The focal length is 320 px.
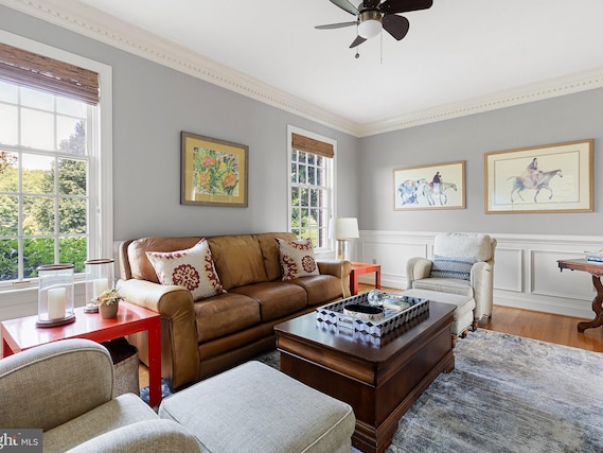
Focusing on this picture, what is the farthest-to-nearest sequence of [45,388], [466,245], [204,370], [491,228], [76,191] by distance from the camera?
[491,228] → [466,245] → [76,191] → [204,370] → [45,388]

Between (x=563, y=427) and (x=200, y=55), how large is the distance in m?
3.92

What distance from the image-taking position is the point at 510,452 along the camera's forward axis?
149 centimetres

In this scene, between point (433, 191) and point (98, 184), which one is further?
point (433, 191)

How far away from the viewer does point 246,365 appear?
149cm

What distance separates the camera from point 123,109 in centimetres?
274

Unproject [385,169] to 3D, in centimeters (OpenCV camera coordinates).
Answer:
(137, -93, 517)

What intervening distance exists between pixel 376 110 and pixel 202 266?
3.48 metres

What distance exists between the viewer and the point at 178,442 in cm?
75

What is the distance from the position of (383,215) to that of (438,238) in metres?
1.45

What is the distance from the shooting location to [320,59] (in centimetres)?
320

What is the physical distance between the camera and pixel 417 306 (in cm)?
204

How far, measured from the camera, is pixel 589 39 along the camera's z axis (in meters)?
2.80

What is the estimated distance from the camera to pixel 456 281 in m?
3.25

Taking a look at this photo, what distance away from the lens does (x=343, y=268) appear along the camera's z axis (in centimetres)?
345

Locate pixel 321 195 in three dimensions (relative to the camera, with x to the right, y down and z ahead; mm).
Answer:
(316, -475, 4928)

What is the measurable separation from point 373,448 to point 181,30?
3266 mm

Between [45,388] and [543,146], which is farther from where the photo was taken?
[543,146]

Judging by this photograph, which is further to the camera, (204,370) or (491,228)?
(491,228)

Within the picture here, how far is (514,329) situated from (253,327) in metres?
2.62

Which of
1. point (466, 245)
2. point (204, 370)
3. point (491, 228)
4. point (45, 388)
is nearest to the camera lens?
point (45, 388)

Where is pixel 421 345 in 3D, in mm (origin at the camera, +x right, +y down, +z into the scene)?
(692, 684, 1831)

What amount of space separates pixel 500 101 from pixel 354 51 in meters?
2.22
